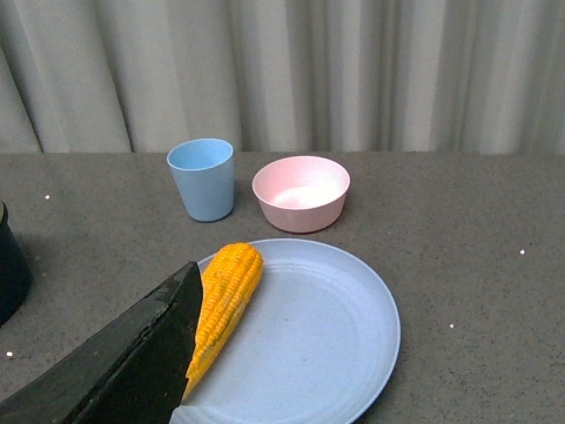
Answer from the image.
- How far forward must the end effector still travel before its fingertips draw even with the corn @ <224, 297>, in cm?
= 22.1
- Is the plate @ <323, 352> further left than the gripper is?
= yep
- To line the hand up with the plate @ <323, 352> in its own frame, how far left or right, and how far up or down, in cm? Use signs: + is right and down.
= -2.8, 27.0
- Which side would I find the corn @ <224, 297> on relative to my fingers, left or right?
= left
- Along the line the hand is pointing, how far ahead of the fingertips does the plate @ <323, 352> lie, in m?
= 0.194
